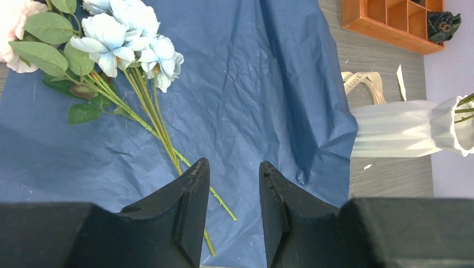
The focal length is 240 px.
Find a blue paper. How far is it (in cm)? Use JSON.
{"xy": [254, 104], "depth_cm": 42.4}
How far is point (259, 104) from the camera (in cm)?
42.9
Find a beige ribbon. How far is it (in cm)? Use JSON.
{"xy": [368, 77], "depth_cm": 54.6}
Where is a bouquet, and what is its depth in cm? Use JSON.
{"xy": [107, 46], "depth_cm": 26.2}
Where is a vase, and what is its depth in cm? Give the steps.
Position in the image: (407, 128)
Edges: (412, 100), (413, 157)
Apparent size = √((413 − 412)² + (157 − 100)²) = 57 px
Real size ≈ 7.3 cm
Distance = focal length × real size ÷ apparent size = 240 × 7.3 ÷ 57 = 30.7 cm
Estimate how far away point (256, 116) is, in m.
0.425
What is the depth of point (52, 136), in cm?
28.9
